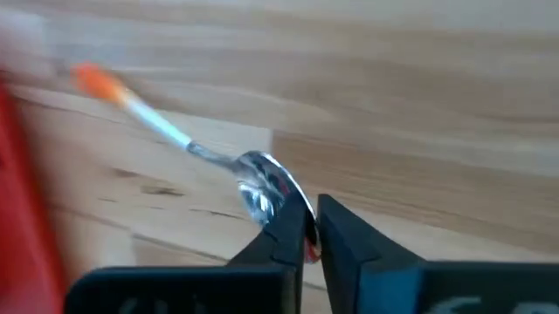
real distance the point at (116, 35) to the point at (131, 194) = 10.0 cm
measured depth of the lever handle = no lever handle in this image
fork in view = no
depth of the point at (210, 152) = 15.7 cm
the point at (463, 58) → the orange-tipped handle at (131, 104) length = 16.6 cm
